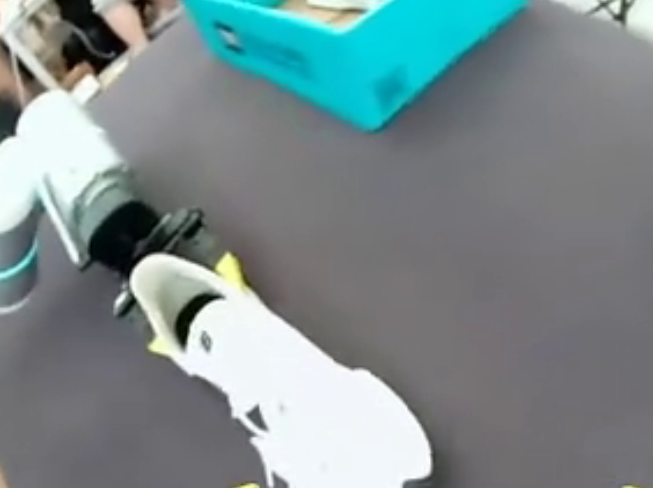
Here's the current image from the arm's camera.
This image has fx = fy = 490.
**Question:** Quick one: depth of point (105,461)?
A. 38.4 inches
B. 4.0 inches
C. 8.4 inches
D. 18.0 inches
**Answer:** D

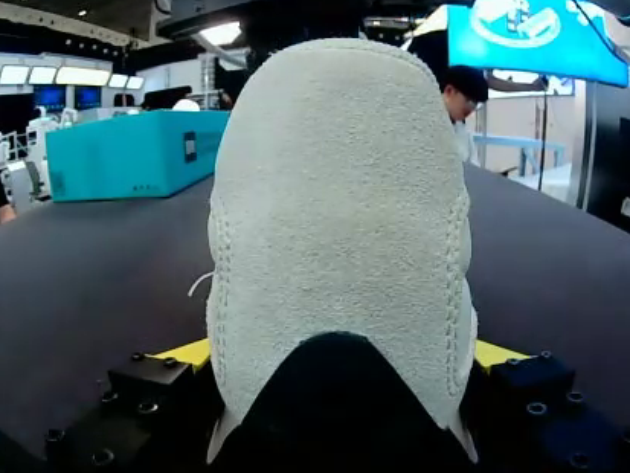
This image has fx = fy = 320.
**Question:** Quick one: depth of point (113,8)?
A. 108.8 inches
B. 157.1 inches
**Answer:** B

